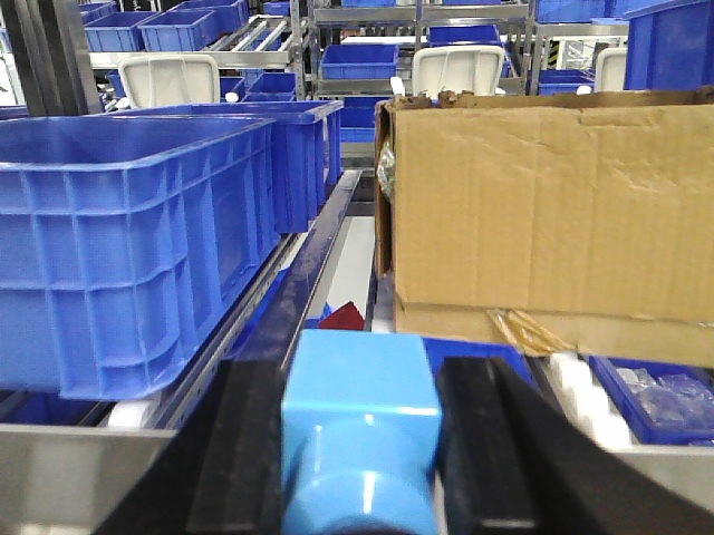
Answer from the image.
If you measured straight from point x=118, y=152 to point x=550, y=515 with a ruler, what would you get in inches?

30.7

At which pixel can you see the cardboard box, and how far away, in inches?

x=547, y=213, 16.2 inches

